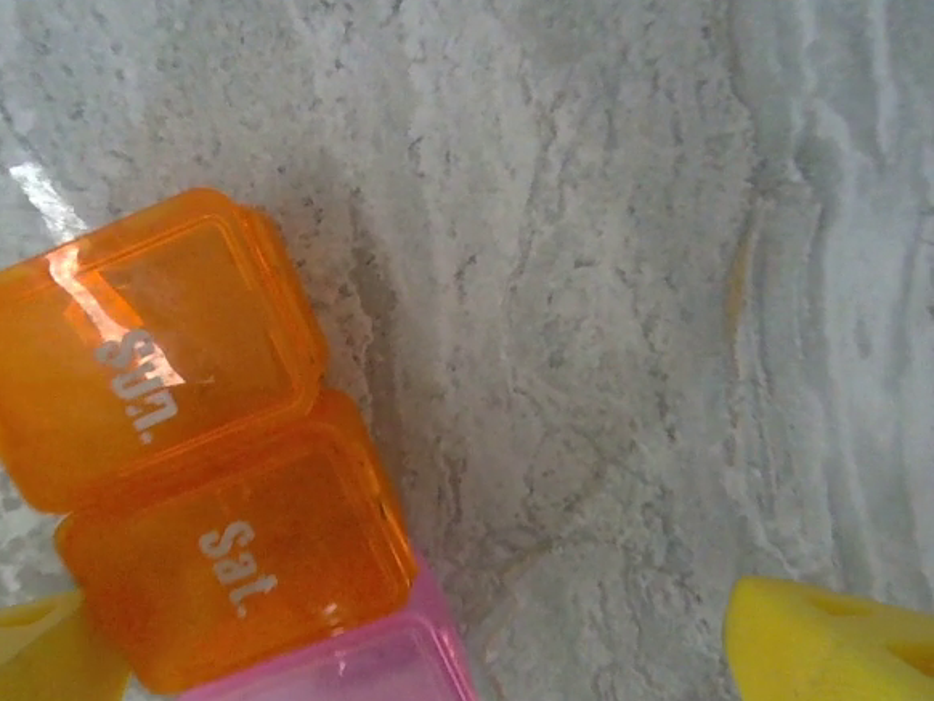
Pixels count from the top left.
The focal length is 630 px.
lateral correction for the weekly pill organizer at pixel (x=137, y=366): left
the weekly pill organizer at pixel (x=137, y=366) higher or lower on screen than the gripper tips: higher
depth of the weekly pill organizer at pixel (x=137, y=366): 7.1 cm
